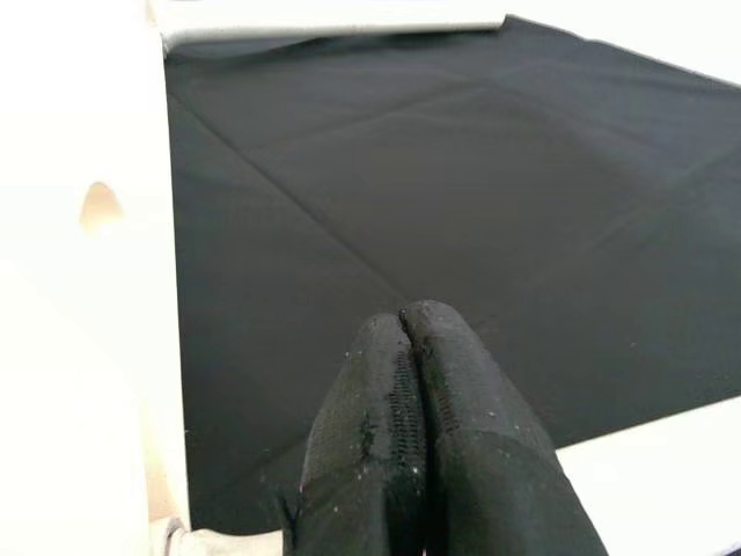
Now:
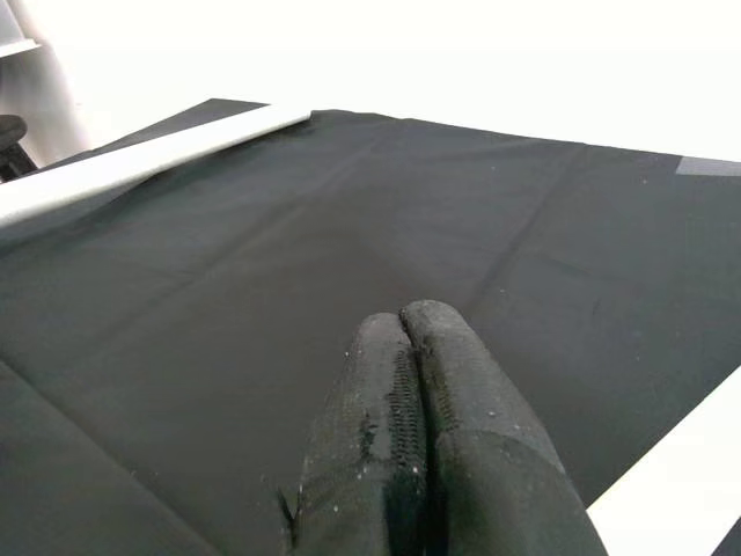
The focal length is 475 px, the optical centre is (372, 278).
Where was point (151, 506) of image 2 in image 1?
[358, 248]
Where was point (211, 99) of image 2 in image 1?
out of view
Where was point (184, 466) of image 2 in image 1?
[385, 231]
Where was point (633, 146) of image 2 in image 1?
out of view
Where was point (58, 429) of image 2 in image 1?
[273, 182]
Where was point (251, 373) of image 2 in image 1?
[444, 186]
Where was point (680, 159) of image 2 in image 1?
out of view
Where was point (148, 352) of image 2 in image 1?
[347, 151]
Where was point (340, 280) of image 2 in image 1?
[528, 143]
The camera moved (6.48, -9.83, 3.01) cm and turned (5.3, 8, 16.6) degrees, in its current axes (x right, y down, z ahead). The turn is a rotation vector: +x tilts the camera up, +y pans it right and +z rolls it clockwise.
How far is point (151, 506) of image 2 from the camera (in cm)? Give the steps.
Match in image 1: (358, 248)
Lens distortion: small
Without the rotation = (358, 248) rotated by (-5.3, -8, -16.6) degrees = (290, 306)
Shift in y = 306 - 506 = -200 px
Pixels from centre = 306 - 278 = 28 px
Depth = (focal length * move down - pixels from centre * move ahead) / shift = (475 * (-9.83) - 28 * 3.01) / (-200) = (-4669.25 - 84.28) / (-200) = -4753.53 / (-200) = 23.8 cm
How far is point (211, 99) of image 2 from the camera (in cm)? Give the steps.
Match in image 1: out of view, so can't triangulate
Estimated depth ~ 81.3 cm
